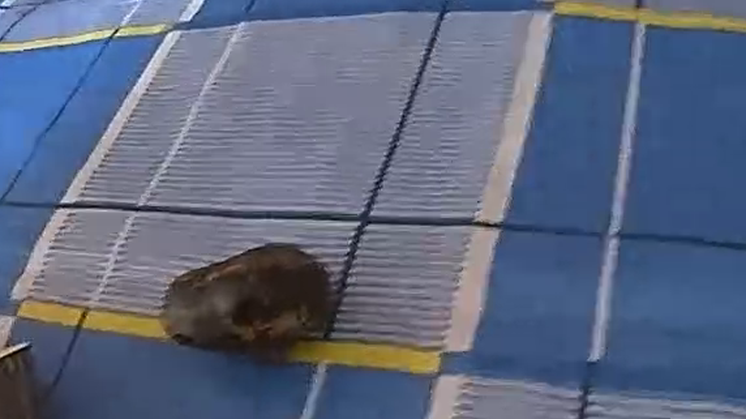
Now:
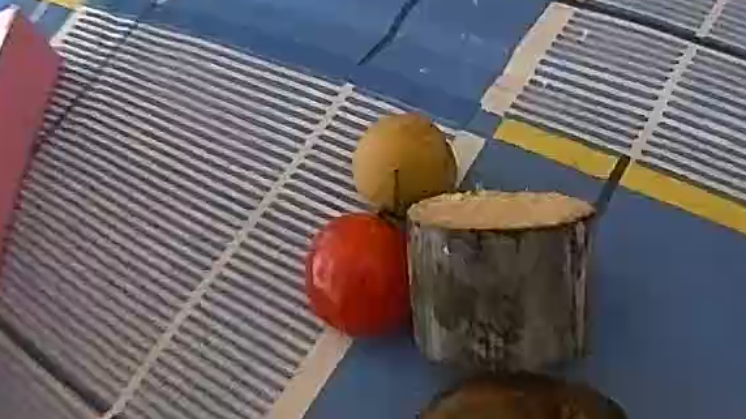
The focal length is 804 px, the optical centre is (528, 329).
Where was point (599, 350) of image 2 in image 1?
out of view
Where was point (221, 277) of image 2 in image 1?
out of view
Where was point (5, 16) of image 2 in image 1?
out of view
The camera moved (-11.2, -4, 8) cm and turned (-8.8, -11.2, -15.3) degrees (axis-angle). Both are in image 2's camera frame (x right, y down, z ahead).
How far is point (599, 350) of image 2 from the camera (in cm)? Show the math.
In image 1: out of view, so can't triangulate
Estimated depth ≈ 16.5 cm
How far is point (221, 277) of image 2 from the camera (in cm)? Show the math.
In image 1: out of view, so can't triangulate
Estimated depth ≈ 18.6 cm
